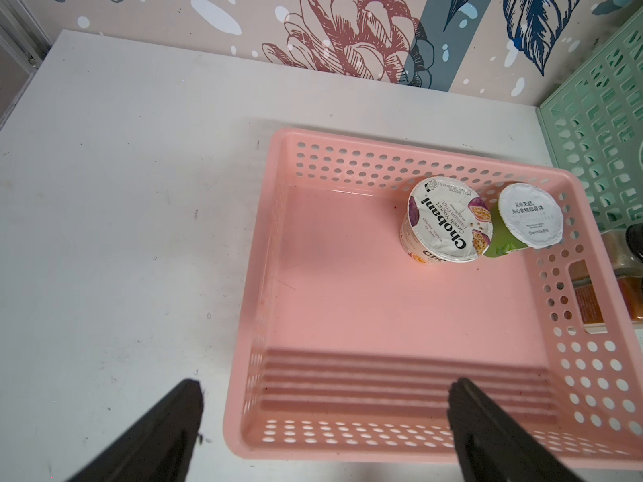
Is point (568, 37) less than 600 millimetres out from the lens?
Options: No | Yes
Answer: Yes
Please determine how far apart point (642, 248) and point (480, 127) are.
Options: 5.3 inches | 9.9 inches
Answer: 9.9 inches
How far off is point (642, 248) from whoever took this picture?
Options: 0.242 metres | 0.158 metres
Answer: 0.242 metres
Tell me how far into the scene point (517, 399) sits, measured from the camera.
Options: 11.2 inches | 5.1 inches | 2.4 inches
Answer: 11.2 inches
